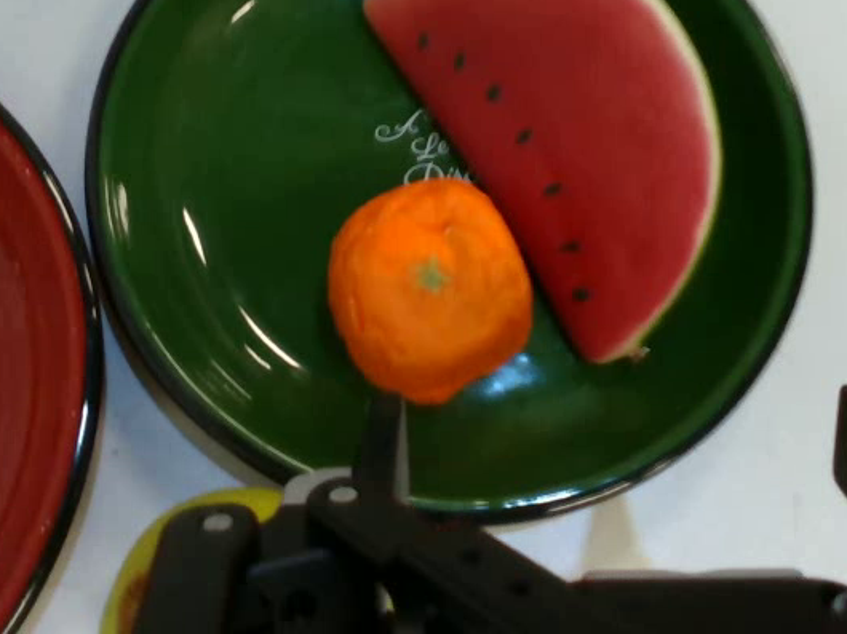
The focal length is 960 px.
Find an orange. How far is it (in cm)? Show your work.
Location: (429, 281)
Endpoints: (381, 194), (473, 379)
Apparent size = √((473 - 381)² + (379 - 194)²) = 207 px
Physical size ≈ 6.0 cm
Distance from the camera = focal length · physical size / apparent size = 960 · 6.0 / 207 = 27.8 cm
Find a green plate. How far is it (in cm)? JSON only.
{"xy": [254, 114], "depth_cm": 32.4}
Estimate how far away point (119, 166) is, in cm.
29.4
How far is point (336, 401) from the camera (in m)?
0.297
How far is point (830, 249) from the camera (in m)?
0.328
